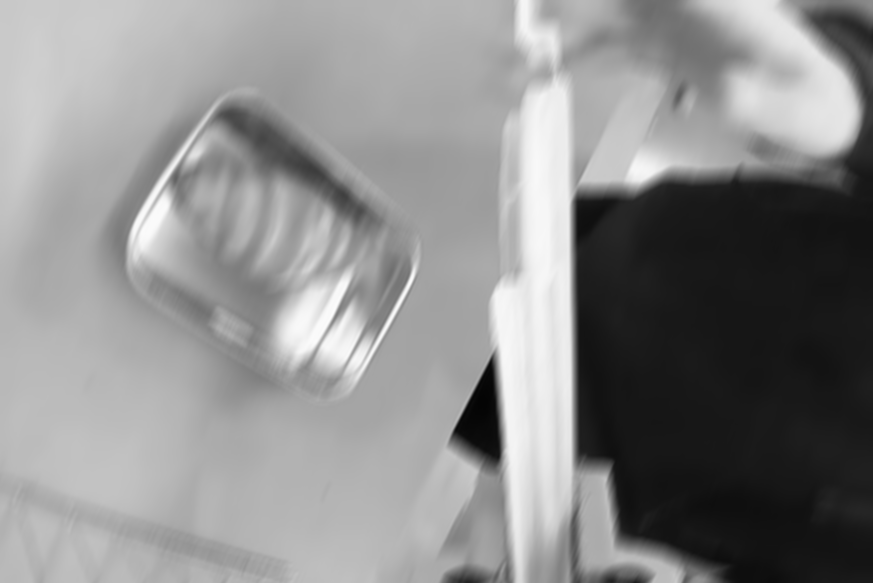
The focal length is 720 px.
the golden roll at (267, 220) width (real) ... 74mm
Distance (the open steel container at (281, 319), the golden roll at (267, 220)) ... 90mm
